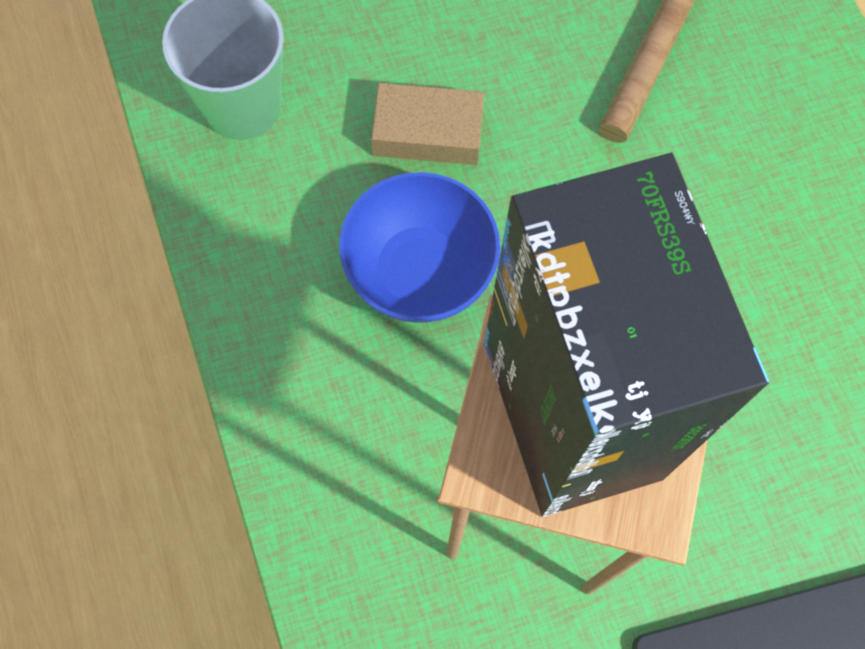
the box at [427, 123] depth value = 86.3 centimeters
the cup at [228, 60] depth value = 88.7 centimeters
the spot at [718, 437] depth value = 81.2 centimeters
